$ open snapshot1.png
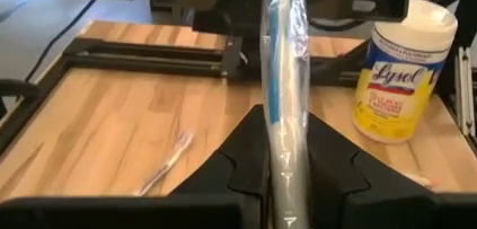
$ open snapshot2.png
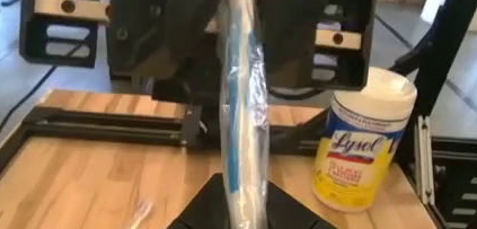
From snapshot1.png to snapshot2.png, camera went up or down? up
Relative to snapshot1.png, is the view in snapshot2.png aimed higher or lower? higher
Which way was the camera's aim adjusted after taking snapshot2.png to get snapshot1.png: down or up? down
